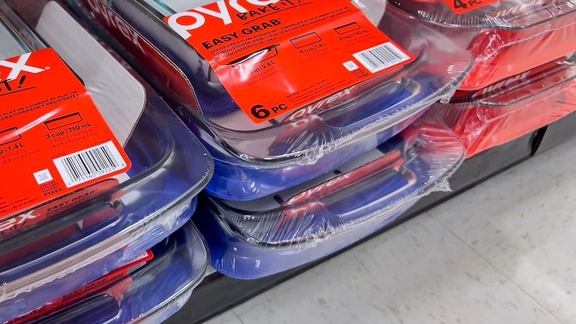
End to end, the barcode at pixel (x=89, y=164) spans about 3.9 centimeters.
Relative to the camera, the barcode at pixel (x=89, y=164) sits at a depth of 45.6 centimeters.
